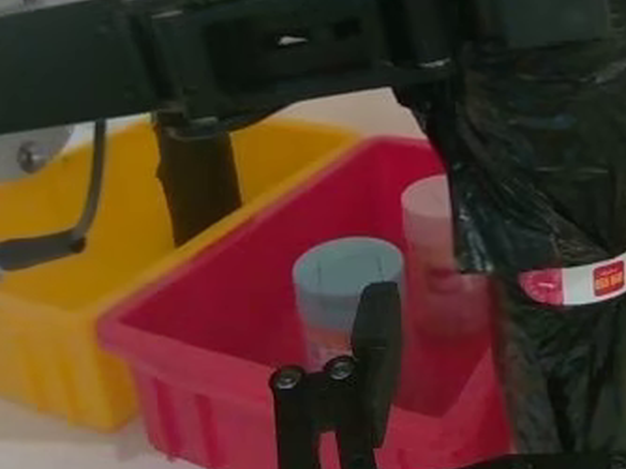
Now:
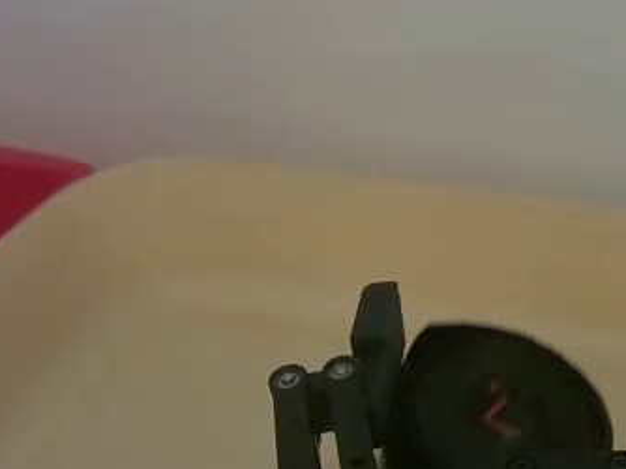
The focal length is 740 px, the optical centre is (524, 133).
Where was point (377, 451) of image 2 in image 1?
on the gripper
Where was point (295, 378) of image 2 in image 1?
on the gripper
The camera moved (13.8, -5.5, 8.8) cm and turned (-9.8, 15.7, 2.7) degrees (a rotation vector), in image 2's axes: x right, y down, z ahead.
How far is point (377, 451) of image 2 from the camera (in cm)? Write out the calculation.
Same point in image 1: it moves with the camera, so can't triangulate
Depth ≈ 13.7 cm
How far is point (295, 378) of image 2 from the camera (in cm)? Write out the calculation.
Same point in image 1: it moves with the camera, so can't triangulate
Depth ≈ 14.6 cm
